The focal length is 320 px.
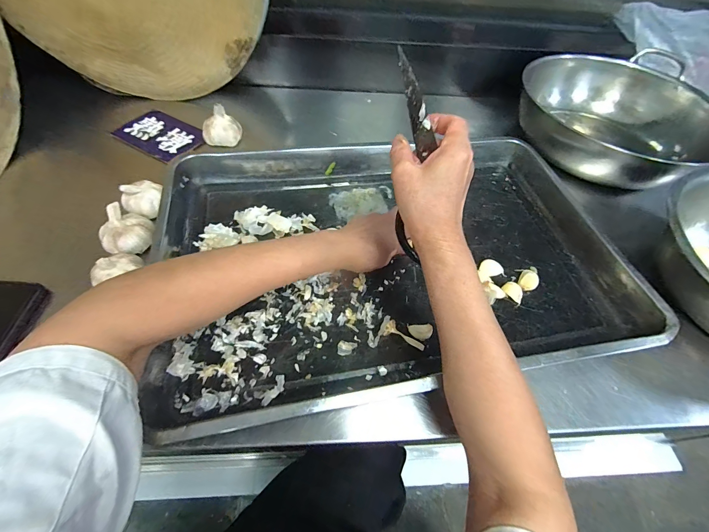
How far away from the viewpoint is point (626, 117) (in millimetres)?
610

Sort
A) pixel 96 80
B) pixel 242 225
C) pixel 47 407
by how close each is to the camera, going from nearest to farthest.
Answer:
1. pixel 47 407
2. pixel 242 225
3. pixel 96 80

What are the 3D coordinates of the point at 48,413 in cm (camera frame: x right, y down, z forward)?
(-17.4, 8.4, 18.2)

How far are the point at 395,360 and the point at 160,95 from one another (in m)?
0.64

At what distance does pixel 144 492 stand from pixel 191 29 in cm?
95.4

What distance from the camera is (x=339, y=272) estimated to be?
42.7cm

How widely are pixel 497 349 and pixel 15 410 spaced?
1.038 ft

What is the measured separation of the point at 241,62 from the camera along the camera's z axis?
22.34 inches

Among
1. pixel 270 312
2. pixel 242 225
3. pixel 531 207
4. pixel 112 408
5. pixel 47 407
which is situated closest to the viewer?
pixel 47 407

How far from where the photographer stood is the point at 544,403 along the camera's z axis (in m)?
0.35

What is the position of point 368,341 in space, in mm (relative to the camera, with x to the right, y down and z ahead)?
(16, 89, 377)

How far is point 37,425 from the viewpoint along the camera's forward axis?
177 millimetres

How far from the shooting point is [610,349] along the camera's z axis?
33.6cm

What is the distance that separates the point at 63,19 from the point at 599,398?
2.957 feet

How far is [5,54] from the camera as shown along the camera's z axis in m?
0.47

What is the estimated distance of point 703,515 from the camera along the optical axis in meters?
0.87

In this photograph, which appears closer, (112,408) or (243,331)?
(112,408)

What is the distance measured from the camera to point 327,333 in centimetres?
37.9

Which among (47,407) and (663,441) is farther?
(663,441)

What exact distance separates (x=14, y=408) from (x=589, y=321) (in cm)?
53.5

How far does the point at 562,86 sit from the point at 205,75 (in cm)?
66.6

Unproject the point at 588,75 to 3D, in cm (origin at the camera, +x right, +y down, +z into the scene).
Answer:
(43.7, -35.5, 59.5)
